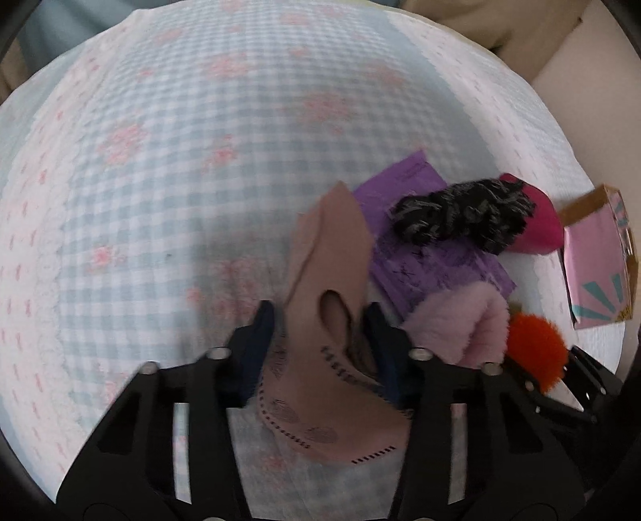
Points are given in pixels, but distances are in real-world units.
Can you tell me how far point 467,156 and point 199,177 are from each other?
208mm

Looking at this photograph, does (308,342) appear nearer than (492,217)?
Yes

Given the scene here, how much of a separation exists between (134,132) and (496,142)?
349 millimetres

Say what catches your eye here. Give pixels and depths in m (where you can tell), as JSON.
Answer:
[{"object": "tan face mask", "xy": [331, 248]}, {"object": "tablecloth", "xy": [207, 152], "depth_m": 0.140}]

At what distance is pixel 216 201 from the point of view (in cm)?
13.1

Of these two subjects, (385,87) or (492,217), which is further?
(385,87)

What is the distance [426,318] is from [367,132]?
12.9 cm

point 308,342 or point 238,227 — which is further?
point 238,227

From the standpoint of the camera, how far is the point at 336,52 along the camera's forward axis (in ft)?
0.65

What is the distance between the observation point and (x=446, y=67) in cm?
25.1

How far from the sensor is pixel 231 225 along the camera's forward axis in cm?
12.8

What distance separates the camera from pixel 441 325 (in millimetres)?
100

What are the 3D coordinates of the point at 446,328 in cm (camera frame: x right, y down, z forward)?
(5.7, 3.6, 9.8)

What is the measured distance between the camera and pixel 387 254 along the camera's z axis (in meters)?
0.14

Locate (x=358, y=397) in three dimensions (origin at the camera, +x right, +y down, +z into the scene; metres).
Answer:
(0.016, 0.065, 0.093)

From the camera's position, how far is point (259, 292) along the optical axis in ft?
0.40

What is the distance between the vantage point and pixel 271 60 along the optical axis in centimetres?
17.9

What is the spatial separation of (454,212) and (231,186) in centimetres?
13.4
